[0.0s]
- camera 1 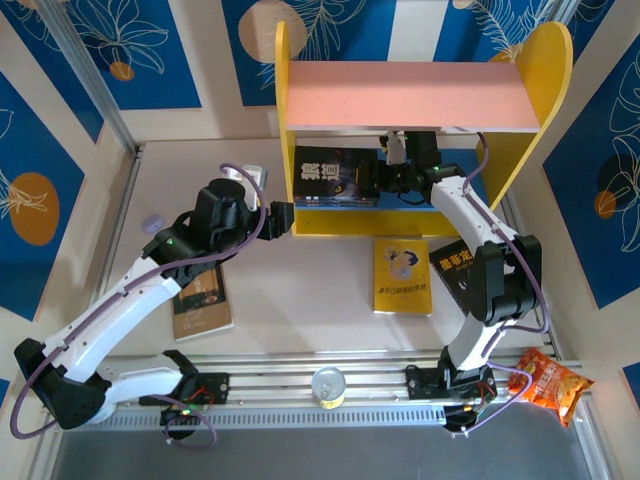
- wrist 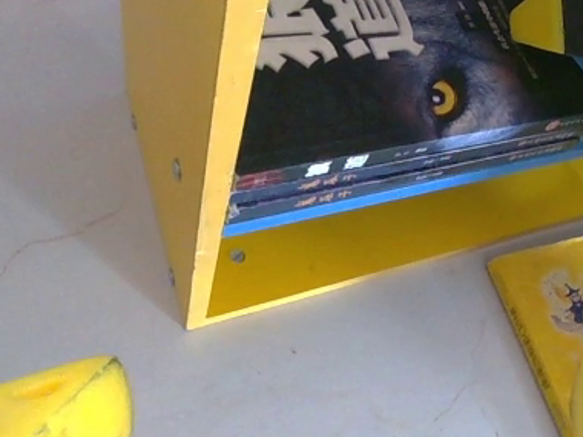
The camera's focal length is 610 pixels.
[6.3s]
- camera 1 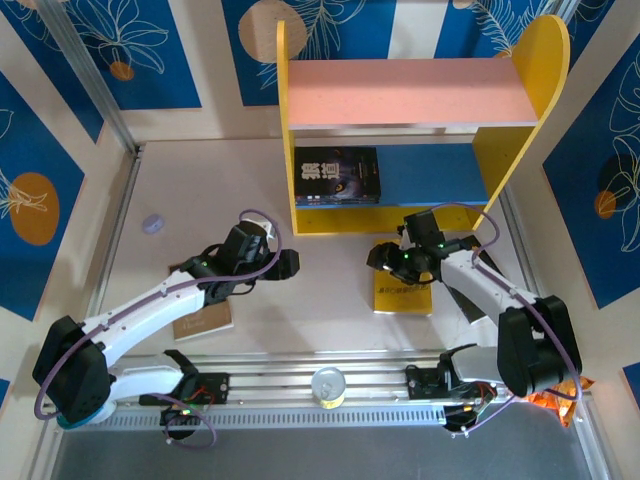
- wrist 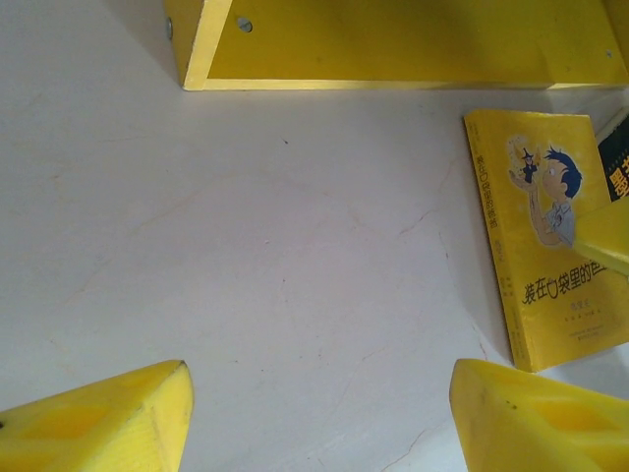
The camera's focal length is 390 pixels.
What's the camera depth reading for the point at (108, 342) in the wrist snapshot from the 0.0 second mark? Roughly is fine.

15 in.

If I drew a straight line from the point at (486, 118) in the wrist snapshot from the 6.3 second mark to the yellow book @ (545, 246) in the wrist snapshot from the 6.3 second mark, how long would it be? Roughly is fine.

5 in.

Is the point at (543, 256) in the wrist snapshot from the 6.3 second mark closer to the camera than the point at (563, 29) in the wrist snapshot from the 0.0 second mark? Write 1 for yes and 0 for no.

0

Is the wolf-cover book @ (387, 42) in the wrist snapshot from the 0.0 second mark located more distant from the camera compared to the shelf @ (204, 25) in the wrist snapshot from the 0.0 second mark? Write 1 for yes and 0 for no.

1

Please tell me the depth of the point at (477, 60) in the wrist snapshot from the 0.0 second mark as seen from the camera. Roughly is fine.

12 in.

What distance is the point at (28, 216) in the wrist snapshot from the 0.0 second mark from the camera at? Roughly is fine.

16 in.

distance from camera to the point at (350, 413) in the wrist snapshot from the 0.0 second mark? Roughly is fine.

15 in.

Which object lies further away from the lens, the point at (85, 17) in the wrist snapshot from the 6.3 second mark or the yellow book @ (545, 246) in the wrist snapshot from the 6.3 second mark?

The yellow book @ (545, 246) in the wrist snapshot from the 6.3 second mark.

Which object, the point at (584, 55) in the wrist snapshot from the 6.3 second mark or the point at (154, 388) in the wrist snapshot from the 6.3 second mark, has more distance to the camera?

The point at (584, 55) in the wrist snapshot from the 6.3 second mark.

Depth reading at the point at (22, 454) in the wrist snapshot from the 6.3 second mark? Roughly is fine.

2 in.

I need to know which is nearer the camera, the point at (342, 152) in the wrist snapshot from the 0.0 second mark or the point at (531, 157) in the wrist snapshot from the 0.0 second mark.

The point at (342, 152) in the wrist snapshot from the 0.0 second mark.

